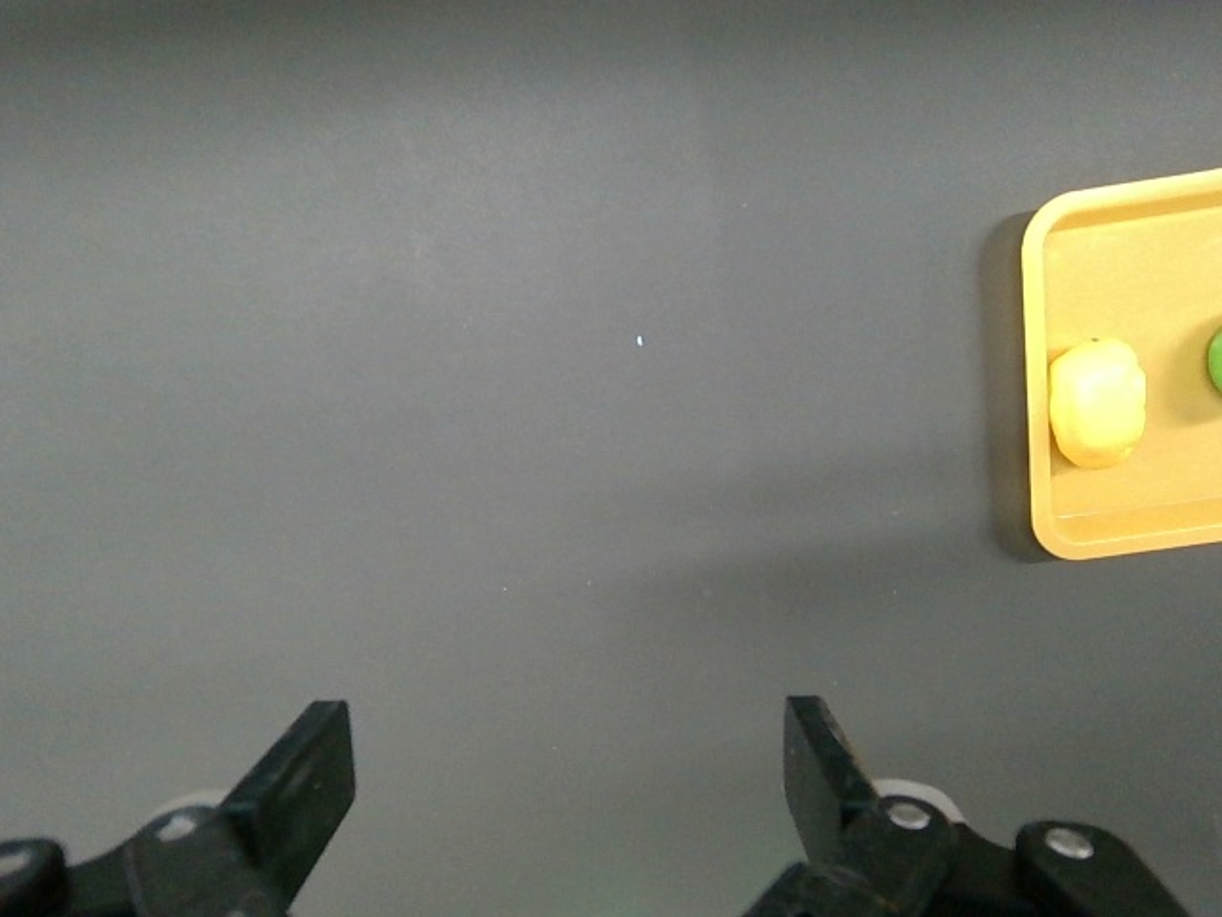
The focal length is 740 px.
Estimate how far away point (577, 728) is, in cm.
60.9
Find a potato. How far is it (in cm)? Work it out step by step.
Location: (1095, 402)
Opposite edges: (1097, 339), (1097, 469)
Size in the image = 469 - 339 = 130 px
True size ≈ 9.0 cm
Depth = focal length · true size / size in the image = 740 · 9.0 / 130 = 51.2 cm
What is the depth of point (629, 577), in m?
0.583
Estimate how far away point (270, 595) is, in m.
0.591
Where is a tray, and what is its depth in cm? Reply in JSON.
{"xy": [1070, 526], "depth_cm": 55.3}
